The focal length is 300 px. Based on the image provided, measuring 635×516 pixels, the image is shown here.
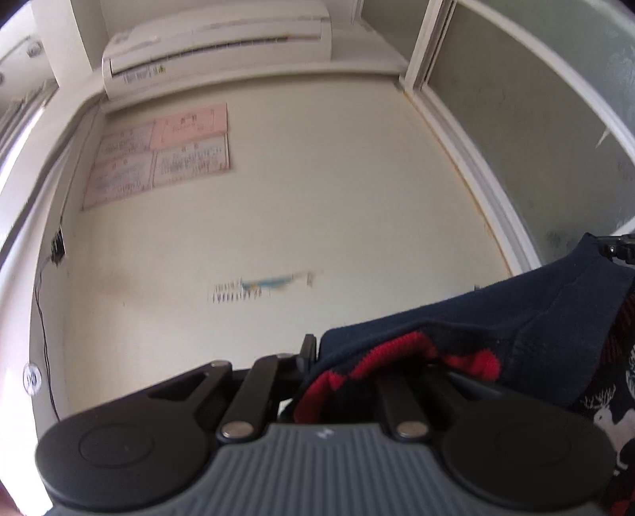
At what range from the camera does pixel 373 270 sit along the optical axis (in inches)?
27.42

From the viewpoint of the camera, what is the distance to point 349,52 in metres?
0.982

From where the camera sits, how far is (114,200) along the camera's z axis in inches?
27.13

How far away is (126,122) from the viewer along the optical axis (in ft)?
2.630

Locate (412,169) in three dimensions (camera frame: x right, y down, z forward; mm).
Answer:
(261, -313, 829)

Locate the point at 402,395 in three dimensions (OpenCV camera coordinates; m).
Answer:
(0.021, 0.034, 0.075)

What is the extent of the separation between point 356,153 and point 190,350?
69.1 cm

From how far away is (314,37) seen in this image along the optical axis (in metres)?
0.811

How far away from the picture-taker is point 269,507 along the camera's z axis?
3.8 cm

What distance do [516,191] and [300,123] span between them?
2.243 feet

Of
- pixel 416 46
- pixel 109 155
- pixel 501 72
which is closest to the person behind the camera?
pixel 501 72

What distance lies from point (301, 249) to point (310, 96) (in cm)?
60.2

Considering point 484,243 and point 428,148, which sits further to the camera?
point 428,148

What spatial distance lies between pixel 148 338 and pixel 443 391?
0.679 metres

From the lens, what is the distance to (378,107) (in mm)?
923

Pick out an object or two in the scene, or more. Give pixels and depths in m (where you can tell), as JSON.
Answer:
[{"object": "small navy sweater", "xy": [496, 318]}, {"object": "cream wall", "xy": [337, 198], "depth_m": 0.755}]

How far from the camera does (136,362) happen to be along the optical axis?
56.1cm

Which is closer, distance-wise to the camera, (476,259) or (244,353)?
(244,353)
